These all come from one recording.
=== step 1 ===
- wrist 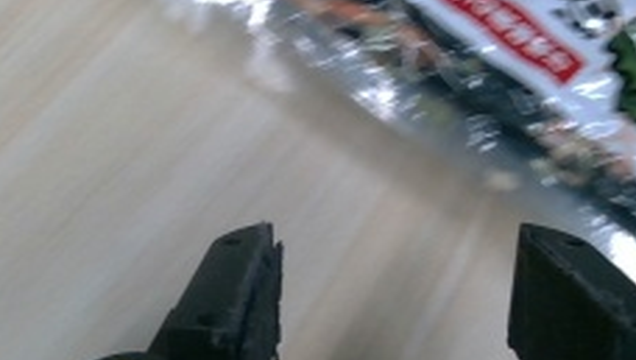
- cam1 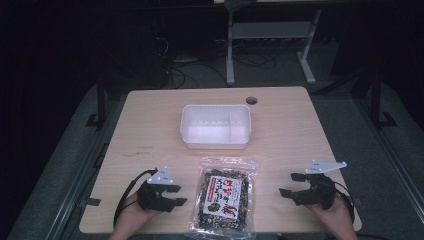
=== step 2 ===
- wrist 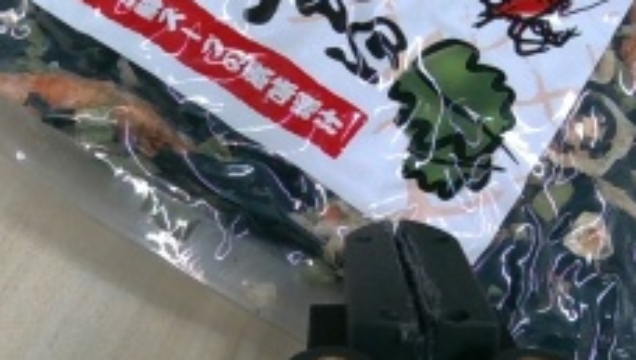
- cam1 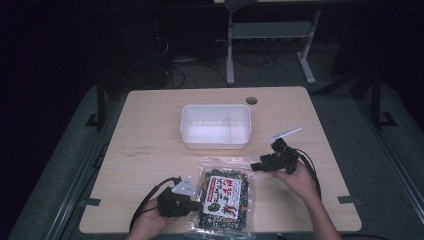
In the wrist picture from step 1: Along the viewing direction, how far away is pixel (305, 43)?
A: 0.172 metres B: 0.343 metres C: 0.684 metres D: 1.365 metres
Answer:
A
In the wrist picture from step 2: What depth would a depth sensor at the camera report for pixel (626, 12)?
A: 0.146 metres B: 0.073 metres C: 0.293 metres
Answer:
A
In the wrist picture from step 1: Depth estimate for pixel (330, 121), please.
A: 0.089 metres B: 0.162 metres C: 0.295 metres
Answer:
B
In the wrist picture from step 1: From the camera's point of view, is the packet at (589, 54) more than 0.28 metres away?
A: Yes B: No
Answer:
B
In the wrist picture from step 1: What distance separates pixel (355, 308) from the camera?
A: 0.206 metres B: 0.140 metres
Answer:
B
